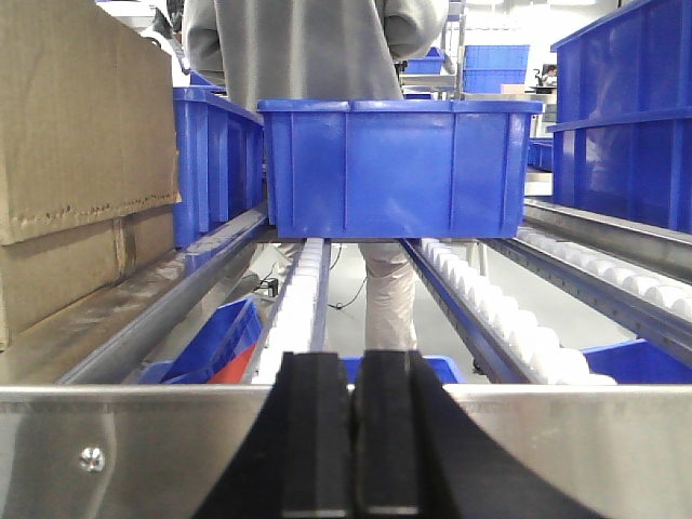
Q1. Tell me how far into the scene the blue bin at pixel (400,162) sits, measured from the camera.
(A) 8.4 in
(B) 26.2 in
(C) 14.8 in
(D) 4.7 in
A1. (B)

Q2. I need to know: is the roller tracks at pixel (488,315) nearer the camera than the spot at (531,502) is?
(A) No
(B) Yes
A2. (A)

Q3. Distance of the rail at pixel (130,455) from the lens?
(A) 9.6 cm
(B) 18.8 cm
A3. (B)

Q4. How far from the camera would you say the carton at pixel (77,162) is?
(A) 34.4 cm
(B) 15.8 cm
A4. (A)

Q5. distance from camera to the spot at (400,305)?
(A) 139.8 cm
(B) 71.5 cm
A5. (A)

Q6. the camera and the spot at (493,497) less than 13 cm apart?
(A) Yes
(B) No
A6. (A)

